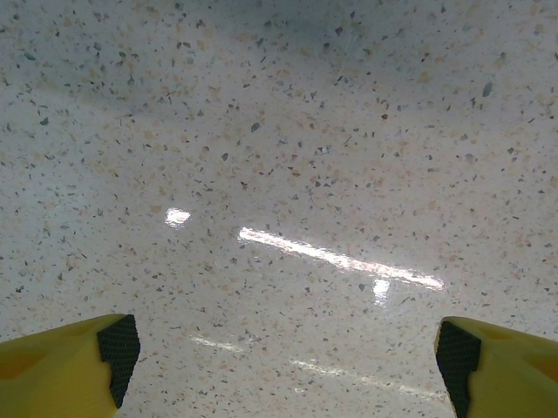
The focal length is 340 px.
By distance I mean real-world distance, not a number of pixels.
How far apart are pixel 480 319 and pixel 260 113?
0.515 feet

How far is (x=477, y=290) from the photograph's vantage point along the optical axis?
0.565ft

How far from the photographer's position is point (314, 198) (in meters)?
0.155

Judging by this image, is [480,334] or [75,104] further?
[75,104]

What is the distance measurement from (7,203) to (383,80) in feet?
0.597

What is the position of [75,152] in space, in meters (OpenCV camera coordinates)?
(-0.091, -0.025, 0.151)

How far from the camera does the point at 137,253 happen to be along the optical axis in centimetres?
17.1

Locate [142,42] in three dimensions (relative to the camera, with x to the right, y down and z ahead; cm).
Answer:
(-5.4, -6.5, 13.2)

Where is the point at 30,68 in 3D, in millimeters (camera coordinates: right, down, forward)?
(-102, -57, 137)

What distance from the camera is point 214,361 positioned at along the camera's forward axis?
19.9 centimetres

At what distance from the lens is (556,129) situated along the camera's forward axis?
139mm

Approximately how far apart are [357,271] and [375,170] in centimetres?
5.3

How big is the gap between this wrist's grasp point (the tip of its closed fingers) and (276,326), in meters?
0.098

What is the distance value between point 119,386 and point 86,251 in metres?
0.106

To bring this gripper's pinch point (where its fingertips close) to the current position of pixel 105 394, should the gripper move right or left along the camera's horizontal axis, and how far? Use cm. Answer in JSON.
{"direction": "left", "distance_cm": 4.2}

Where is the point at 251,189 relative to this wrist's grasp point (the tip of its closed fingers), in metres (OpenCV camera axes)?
(-0.014, -0.043, 0.062)

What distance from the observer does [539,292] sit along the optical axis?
0.563 feet

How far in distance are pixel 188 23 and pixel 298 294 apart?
133 mm

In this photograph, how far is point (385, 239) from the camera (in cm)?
16.3

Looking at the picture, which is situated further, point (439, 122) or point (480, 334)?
point (439, 122)

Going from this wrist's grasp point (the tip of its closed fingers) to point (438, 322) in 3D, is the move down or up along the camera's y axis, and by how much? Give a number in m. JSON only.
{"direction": "down", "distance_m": 0.027}

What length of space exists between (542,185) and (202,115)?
15.2 centimetres

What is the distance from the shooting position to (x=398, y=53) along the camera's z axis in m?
0.130

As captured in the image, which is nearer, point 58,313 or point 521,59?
point 521,59

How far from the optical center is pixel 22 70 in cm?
13.8

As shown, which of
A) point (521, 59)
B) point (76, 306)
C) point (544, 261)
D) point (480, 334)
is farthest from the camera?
point (76, 306)

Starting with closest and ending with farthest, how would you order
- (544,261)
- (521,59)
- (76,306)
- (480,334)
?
(480,334) < (521,59) < (544,261) < (76,306)
